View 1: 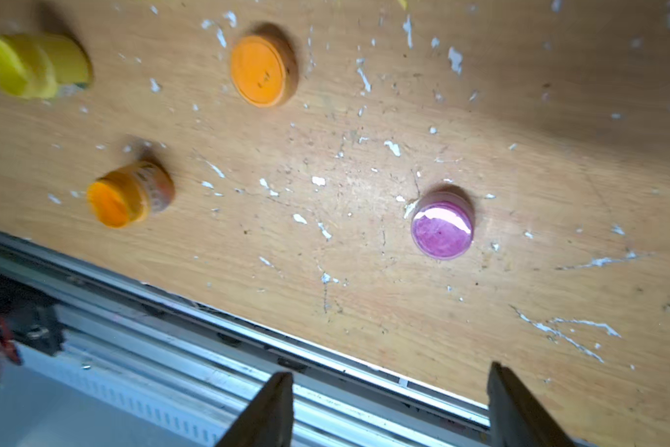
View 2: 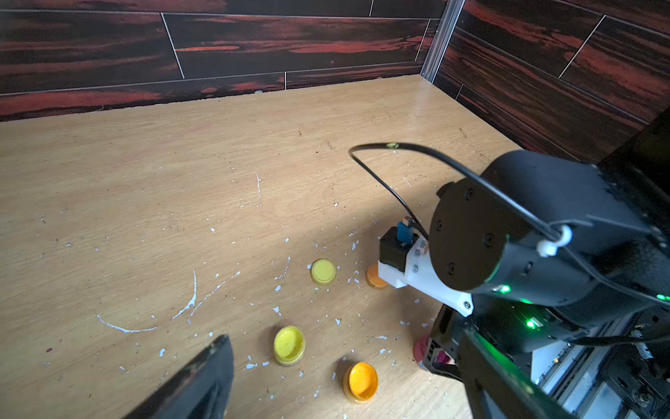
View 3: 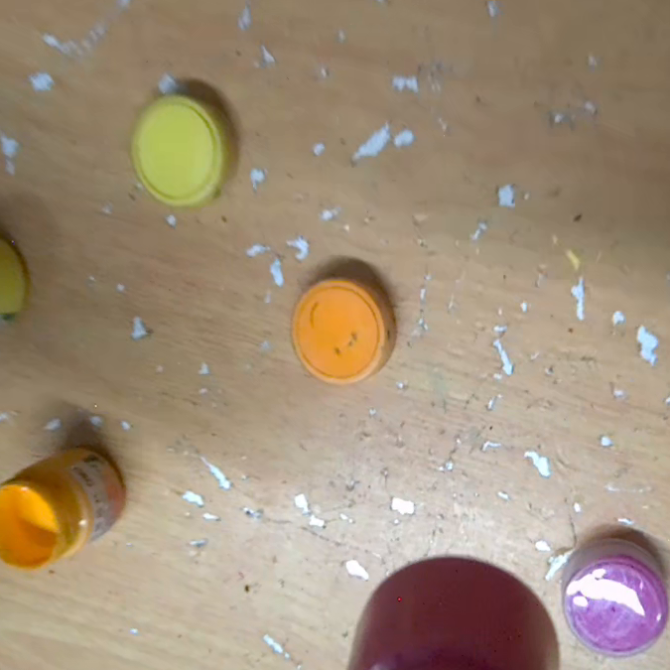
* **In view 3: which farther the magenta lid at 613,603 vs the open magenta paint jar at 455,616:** the magenta lid
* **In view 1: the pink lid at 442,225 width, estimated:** 3.2 centimeters
